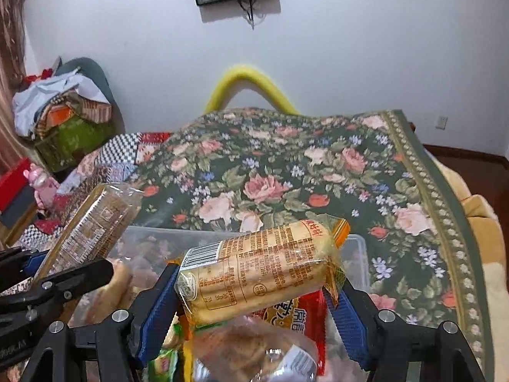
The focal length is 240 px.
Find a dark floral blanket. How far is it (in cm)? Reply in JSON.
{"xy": [289, 169], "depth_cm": 37.7}
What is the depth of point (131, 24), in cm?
94.9
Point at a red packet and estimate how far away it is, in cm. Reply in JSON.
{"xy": [300, 320], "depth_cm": 18.2}
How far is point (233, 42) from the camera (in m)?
1.040
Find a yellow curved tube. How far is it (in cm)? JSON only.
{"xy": [245, 72], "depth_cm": 114.5}
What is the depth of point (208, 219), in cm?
30.4
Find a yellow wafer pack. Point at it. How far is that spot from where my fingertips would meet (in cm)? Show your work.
Where the fingertips would meet: at (253, 275), depth ~ 12.9 cm
Yellow wafer pack: at (258, 274), depth ~ 9.7 cm
Forward = object depth - fingertip depth = 9.7 - 12.9 = -3.2 cm
Right of the fingertips ~ 0.2 cm
Down from the fingertips ~ -1.0 cm
Total distance = sqrt(forward**2 + right**2 + down**2) = sqrt((-3.2)**2 + 0.2**2 + (-1.0)**2) = 3.4 cm
